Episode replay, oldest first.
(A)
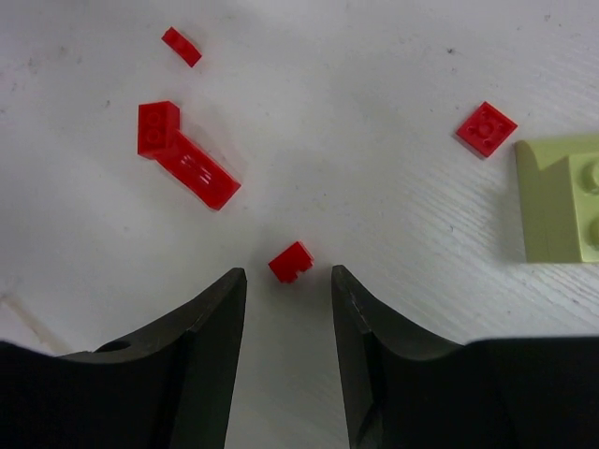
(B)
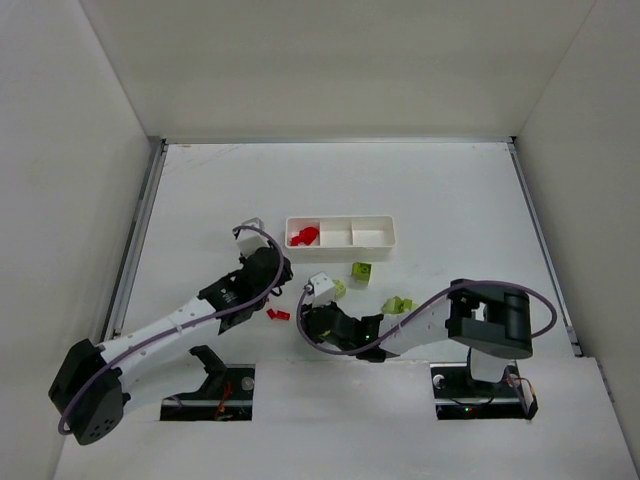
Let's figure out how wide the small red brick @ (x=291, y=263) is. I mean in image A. 1.1 centimetres
